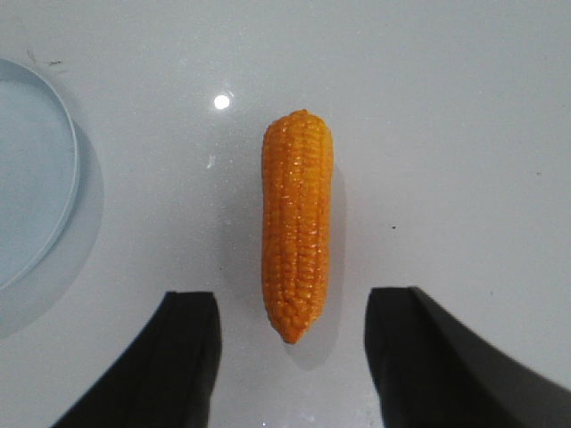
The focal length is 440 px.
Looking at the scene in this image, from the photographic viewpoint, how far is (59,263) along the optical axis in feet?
0.95

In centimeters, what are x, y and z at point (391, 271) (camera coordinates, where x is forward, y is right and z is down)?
(27.6, 6.8, 4.2)

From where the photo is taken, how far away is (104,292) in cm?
28.4

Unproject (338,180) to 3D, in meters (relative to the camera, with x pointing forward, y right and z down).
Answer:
(0.294, 0.037, -0.016)

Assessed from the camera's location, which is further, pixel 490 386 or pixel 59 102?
pixel 59 102

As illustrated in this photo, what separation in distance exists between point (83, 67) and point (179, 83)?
0.247 feet

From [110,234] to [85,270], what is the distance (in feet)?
0.09

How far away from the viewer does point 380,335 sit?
0.10 m

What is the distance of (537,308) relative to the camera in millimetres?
265

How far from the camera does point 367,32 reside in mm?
322

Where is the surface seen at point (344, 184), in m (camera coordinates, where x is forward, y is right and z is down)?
(0.293, 0.042, -0.013)

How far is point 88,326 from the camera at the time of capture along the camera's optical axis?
0.28 meters

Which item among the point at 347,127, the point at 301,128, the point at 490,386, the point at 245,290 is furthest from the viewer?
the point at 347,127

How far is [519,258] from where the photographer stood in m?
0.27

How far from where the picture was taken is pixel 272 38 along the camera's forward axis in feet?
1.07

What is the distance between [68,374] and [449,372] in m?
0.26

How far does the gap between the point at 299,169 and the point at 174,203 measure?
3.79 inches

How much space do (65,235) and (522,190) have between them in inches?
11.83

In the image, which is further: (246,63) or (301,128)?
(246,63)

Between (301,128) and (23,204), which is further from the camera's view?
(23,204)

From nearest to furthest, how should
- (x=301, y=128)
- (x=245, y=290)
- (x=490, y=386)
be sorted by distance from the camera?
(x=490, y=386), (x=301, y=128), (x=245, y=290)

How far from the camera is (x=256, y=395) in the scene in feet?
0.86

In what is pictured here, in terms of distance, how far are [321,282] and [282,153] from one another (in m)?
0.08
